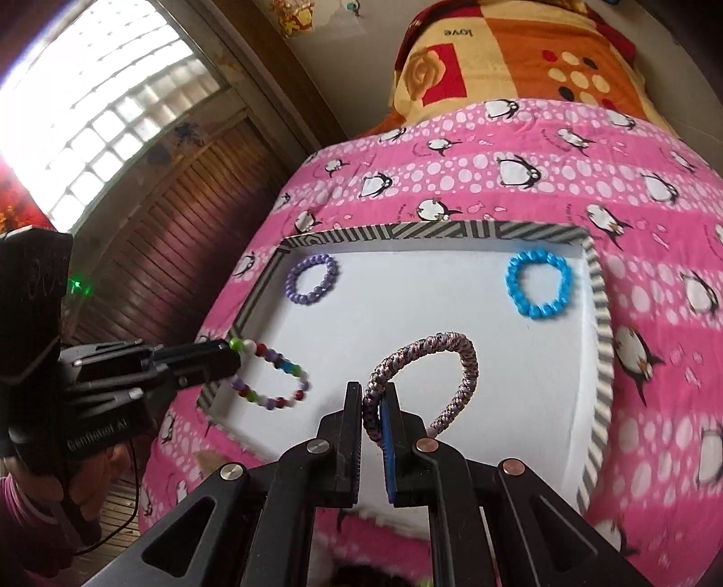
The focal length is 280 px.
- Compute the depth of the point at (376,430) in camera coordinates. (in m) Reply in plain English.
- The distance between the lens and the point at (376,430) is 0.11 metres.
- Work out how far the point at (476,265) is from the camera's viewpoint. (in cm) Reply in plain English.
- From where the picture was taken, the point at (476,265) is about 23 centimetres away.
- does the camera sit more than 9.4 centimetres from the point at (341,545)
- yes
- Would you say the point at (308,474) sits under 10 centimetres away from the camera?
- yes
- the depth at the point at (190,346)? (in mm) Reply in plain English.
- The camera sees the point at (190,346) at a depth of 145 millimetres.
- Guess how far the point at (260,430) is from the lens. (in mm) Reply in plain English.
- The camera is separated from the point at (260,430) by 237 millimetres.
